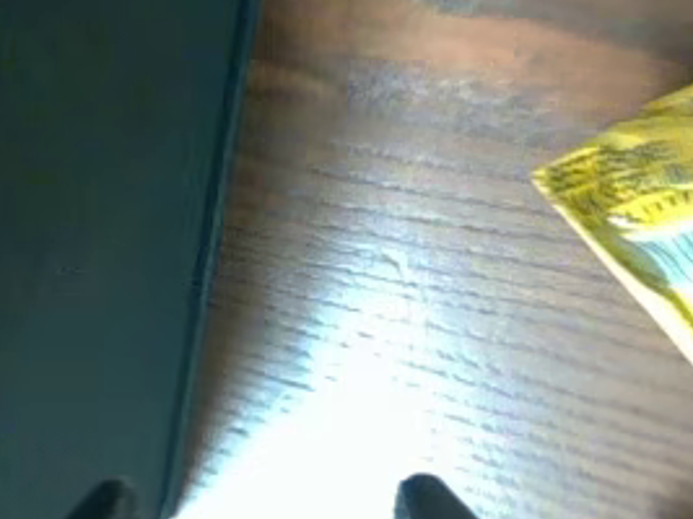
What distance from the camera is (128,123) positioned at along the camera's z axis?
0.439 ft

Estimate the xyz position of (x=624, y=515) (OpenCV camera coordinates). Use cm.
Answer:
(5.3, 4.9, 17.0)

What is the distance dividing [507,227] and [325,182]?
0.120ft

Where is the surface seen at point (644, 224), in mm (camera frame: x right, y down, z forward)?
(41, -5, 122)

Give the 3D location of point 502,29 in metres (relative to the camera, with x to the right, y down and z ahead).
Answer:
(0.028, -0.042, 0.156)

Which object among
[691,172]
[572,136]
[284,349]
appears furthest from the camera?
[284,349]

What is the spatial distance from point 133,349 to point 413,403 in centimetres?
5.8

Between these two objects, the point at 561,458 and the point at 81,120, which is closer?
the point at 81,120

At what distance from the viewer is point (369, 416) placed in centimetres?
18.0

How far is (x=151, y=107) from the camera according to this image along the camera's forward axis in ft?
0.460

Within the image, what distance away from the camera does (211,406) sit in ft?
0.625

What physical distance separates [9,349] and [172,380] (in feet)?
0.218

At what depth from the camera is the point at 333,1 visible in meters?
0.163

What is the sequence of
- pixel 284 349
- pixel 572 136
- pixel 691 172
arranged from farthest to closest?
pixel 284 349
pixel 572 136
pixel 691 172

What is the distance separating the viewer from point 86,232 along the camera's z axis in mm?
130

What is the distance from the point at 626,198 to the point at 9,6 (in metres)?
0.086

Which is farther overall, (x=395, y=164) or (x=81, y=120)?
(x=395, y=164)

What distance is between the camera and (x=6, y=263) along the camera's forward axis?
112mm

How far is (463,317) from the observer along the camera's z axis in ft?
0.557

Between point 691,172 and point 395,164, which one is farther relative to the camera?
point 395,164

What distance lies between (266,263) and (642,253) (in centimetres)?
8.0

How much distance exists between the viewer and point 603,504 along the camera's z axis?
17.0 centimetres

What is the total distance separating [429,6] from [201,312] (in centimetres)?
7.9
